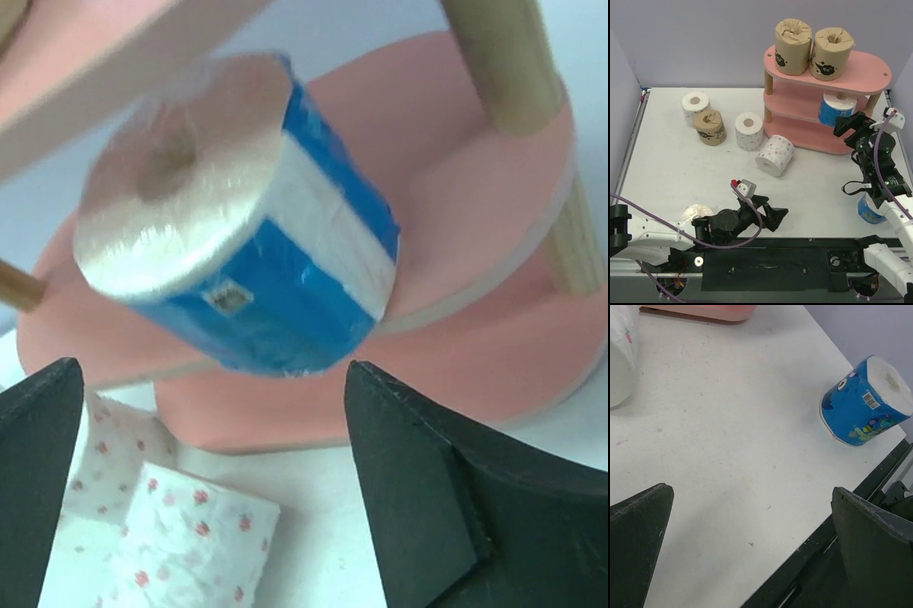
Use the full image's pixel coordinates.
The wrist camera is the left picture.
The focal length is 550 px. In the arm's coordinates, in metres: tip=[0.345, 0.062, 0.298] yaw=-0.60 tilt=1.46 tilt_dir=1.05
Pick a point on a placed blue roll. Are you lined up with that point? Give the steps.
Placed blue roll: at (287, 279)
Going straight down, the gripper lands at: (491, 527)
Offset right in the image ≈ 0.007 m (as if seen from straight overhead; perspective puts the point's pixel left of the landing spot)
Offset up in the image ≈ 0.047 m
Image right, in the arm's axes = (cos(yaw), sin(yaw)) = (cos(-0.60), sin(-0.60)) = (0.825, -0.565)
Image up, in the arm's axes = (-sin(yaw), cos(yaw)) = (0.565, 0.825)
Move = offset right × image right + offset up × image up = 0.007 × (0.825, -0.565) + 0.047 × (0.565, 0.825) = (0.032, 0.035) m
Target = tip + move = (0.345, 0.062) + (0.032, 0.035) = (0.377, 0.097) m
Distance to move = √(0.032² + 0.035²) = 0.047 m
Lined up (within 0.02 m)? 0.047 ≥ 0.02, so no
